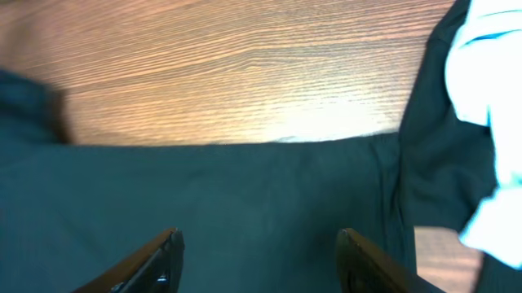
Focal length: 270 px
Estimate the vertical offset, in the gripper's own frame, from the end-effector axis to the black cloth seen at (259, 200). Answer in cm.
down 9.3 centimetres

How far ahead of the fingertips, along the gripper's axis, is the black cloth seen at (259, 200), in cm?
15.1 centimetres

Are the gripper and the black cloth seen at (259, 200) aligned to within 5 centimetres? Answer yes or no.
no

